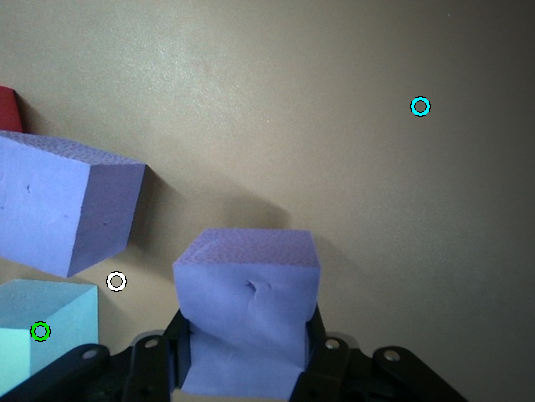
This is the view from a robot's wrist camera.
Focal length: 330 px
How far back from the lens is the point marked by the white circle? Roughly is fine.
22 centimeters.
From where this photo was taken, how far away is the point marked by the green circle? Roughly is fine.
17 centimeters.
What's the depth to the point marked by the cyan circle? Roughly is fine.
20 centimeters.
